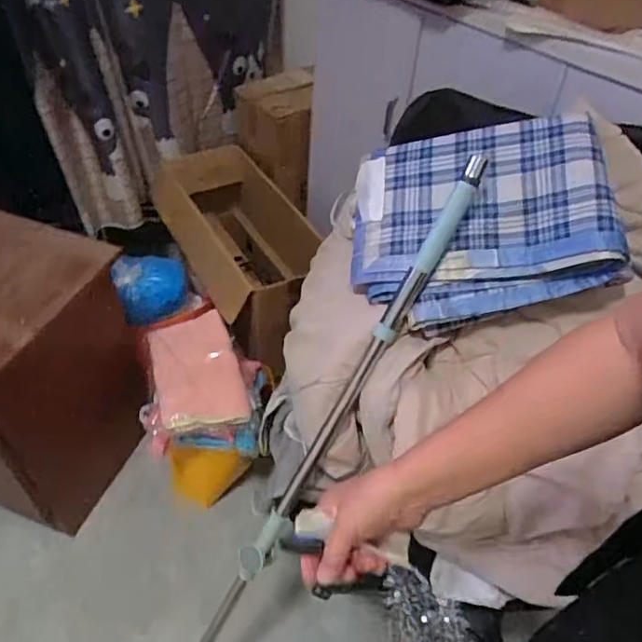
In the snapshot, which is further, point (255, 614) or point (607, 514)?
point (255, 614)

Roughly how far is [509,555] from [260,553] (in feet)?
1.272

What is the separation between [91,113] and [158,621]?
117.6 cm

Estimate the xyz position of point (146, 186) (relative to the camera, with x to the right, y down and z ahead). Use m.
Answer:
(-0.491, -0.378, 1.602)

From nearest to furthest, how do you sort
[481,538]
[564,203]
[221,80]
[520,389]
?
[520,389], [564,203], [481,538], [221,80]

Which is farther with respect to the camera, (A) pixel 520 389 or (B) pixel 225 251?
(B) pixel 225 251

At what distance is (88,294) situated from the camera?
4.229 feet

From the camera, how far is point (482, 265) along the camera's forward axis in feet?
2.708

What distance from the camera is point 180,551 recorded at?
1290mm

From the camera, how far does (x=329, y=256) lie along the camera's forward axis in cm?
101.6

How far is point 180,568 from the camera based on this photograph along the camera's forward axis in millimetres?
1276

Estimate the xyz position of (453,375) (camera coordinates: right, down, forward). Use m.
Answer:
(0.205, 0.085, 0.887)

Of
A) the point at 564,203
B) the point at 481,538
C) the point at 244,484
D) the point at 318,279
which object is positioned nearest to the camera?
the point at 564,203

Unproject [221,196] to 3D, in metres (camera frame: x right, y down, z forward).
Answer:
(-0.293, -0.367, 1.674)

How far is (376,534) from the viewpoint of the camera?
0.509m

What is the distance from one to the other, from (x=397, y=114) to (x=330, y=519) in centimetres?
92.0

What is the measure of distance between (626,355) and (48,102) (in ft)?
4.423

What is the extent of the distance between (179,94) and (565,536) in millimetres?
1342

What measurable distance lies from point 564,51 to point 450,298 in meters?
0.494

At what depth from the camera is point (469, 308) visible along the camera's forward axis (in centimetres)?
83.3

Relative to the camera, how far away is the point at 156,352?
1.319m

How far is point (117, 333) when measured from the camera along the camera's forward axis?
1.338m

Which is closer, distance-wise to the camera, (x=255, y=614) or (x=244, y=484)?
(x=255, y=614)
